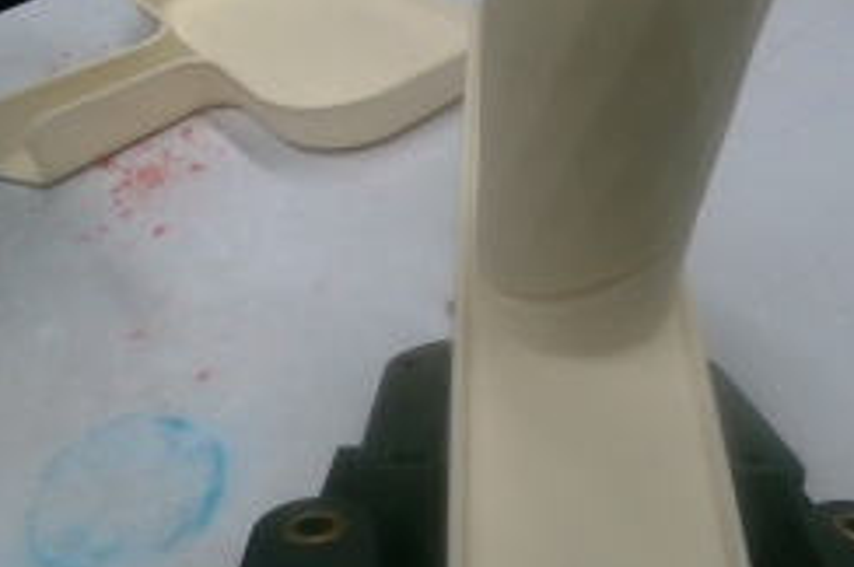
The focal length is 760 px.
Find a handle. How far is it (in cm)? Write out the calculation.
Position in the image: (82, 113)
Edges: (81, 69), (115, 149)
Span in the image = sqrt((115 - 81)^2 + (149 - 69)^2) = 87 px
Actual span ≈ 3.1 cm
Depth = focal length * actual span / span in the image = 760 * 3.1 / 87 = 27.1 cm
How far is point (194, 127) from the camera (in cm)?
27.6
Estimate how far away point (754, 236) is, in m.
0.210
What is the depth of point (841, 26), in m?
0.272
